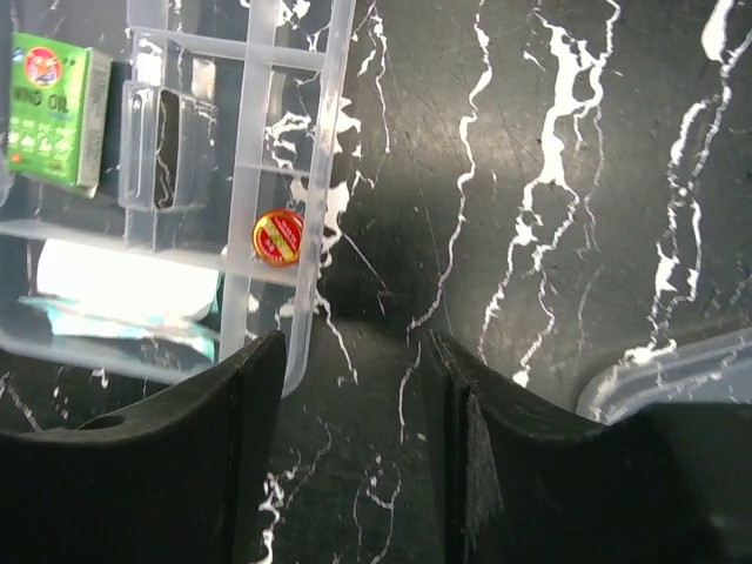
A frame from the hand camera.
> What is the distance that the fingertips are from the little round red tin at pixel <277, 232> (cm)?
About 7.9 cm
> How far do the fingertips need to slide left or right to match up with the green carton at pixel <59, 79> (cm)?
12.0 cm to the left
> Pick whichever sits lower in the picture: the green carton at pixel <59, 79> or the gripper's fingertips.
The gripper's fingertips
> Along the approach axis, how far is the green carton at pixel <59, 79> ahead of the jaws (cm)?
About 10.5 cm
